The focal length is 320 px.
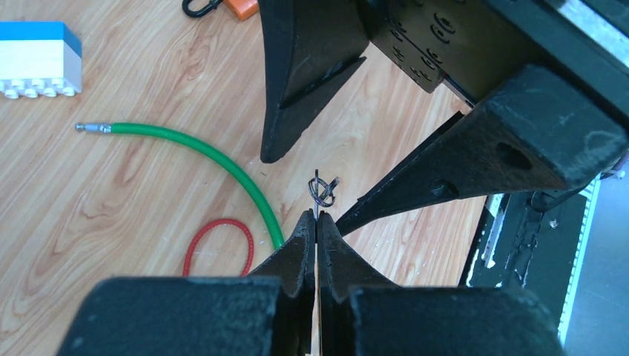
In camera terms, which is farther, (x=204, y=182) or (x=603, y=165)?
(x=204, y=182)

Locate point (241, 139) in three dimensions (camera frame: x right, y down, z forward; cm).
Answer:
(-8.3, -4.4, 33.9)

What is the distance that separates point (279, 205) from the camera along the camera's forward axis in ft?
1.09

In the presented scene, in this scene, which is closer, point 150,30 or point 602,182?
point 150,30

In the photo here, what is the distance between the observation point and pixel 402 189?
10.9cm

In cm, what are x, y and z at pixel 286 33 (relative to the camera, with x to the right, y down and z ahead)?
(-1.0, -4.5, 9.7)

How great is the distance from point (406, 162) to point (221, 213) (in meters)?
0.25

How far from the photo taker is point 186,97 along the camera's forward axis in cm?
33.8

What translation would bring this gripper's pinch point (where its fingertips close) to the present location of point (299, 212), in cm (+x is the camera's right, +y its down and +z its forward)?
(-2.0, 1.5, 18.4)

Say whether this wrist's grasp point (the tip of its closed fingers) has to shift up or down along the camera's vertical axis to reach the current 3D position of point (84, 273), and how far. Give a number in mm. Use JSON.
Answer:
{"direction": "down", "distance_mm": 67}

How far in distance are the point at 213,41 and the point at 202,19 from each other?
0.098ft

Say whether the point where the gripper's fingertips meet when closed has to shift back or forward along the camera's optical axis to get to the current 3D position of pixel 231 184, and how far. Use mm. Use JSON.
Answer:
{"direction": "forward", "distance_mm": 179}

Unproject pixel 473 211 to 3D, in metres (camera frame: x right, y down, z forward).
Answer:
(0.176, 0.034, 0.366)

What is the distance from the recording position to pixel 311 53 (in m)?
0.11

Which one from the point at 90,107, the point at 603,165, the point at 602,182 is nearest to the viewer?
the point at 603,165

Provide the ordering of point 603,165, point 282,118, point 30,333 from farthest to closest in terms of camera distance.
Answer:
point 30,333, point 282,118, point 603,165

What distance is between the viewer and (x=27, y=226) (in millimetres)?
290

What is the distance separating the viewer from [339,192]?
0.34m

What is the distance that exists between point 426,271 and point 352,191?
11.6 cm

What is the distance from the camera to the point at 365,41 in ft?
0.46

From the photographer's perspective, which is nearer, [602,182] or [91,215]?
[91,215]

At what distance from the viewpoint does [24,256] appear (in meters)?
0.28

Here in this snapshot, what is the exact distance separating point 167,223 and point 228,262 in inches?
2.77

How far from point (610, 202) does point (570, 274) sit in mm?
113

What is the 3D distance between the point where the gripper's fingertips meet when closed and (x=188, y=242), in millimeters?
209

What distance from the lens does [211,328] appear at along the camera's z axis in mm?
31

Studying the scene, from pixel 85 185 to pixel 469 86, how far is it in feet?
1.13
